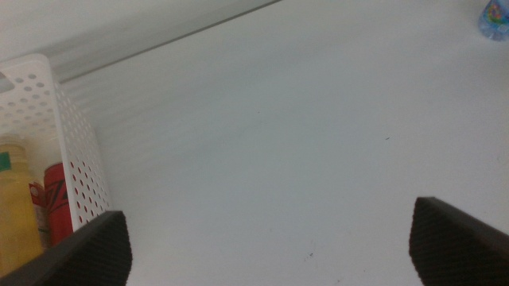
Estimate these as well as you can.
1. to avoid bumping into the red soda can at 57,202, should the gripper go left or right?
right
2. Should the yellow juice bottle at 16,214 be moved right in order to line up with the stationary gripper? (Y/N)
Y
